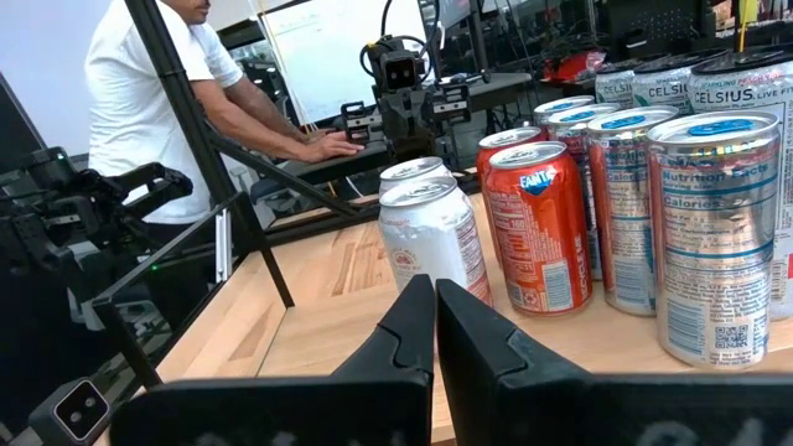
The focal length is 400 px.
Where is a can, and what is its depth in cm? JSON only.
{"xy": [533, 179], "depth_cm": 26.1}
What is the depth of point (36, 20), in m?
2.074
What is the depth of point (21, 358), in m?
1.872
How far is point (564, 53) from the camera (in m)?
2.700
